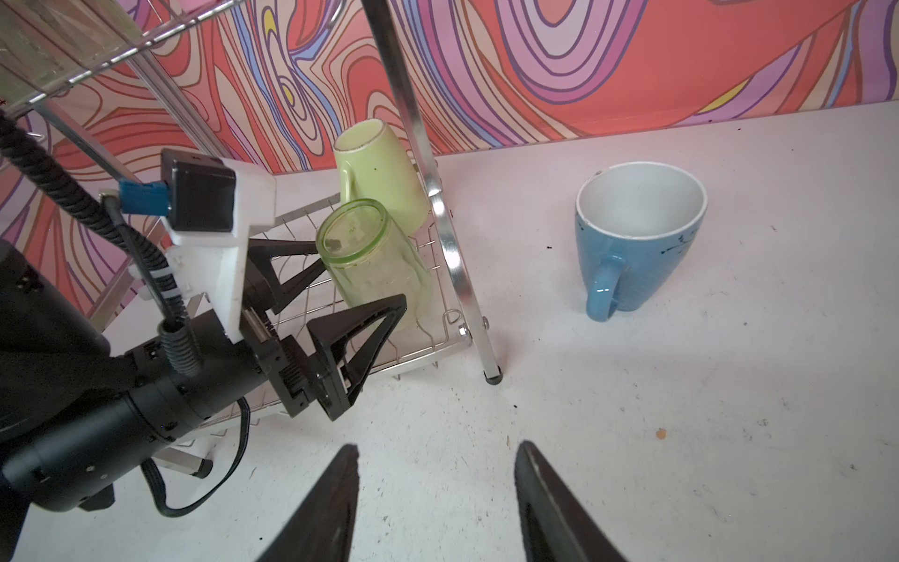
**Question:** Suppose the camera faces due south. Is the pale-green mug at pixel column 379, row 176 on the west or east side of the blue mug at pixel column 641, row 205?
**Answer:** East.

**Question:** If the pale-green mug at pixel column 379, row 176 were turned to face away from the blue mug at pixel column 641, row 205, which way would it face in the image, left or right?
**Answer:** Left.

